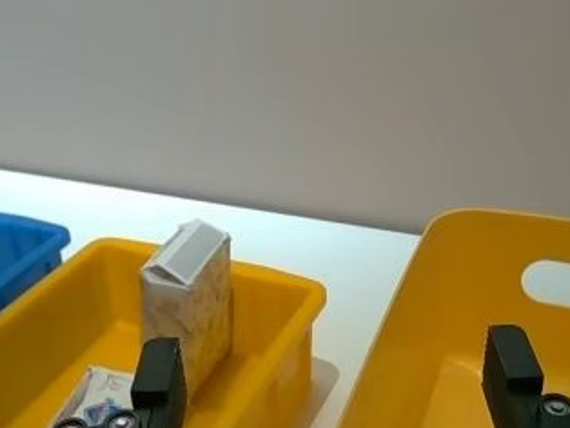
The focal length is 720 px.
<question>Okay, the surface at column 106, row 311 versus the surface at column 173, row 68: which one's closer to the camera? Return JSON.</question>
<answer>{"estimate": "surface at column 106, row 311"}</answer>
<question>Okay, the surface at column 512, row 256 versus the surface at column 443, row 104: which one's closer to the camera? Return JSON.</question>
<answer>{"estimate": "surface at column 512, row 256"}</answer>
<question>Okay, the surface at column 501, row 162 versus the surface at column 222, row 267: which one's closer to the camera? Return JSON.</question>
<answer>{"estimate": "surface at column 222, row 267"}</answer>
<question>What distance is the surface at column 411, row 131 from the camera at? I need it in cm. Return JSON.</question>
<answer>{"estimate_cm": 61.4}</answer>
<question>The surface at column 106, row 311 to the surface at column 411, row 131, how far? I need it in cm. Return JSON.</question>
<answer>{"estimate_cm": 29.3}</answer>
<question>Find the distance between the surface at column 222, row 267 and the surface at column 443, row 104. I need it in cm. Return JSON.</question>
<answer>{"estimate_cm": 25.8}</answer>
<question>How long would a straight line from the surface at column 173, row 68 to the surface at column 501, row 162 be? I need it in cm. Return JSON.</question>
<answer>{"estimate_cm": 30.5}</answer>
